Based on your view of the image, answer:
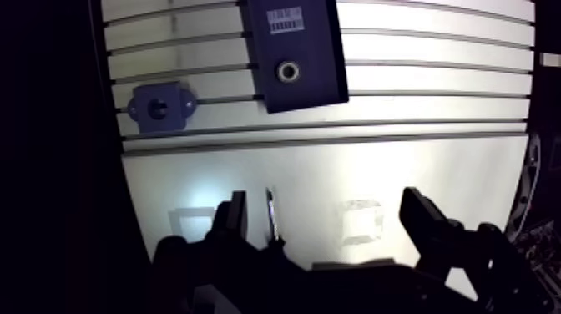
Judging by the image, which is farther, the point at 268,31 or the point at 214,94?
the point at 214,94

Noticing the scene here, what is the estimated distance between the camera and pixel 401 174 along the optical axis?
20.97 inches

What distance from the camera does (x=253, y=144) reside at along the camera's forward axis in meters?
0.522

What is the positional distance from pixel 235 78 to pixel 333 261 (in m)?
0.391

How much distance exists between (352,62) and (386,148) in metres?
0.155

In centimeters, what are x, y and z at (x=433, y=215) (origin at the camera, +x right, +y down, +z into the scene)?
(7.7, 2.6, 13.4)

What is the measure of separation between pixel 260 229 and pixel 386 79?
341mm

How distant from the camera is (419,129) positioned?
51.4 cm

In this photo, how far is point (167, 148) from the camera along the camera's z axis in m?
0.526

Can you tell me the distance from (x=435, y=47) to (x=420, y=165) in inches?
8.27

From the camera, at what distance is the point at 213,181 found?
1.761ft

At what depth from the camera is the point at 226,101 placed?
19.70 inches

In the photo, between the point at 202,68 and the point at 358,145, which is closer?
the point at 202,68

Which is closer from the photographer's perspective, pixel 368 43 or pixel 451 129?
pixel 368 43

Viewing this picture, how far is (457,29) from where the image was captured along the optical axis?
0.444 metres

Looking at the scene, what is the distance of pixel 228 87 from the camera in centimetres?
48.9

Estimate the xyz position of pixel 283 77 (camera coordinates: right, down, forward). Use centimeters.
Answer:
(2.3, -12.4, 46.8)

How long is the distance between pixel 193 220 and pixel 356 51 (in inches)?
15.86

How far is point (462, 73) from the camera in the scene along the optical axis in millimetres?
473

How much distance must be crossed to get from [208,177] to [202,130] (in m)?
0.079

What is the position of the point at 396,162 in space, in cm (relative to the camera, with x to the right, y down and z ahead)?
(22.1, 0.4, 52.4)
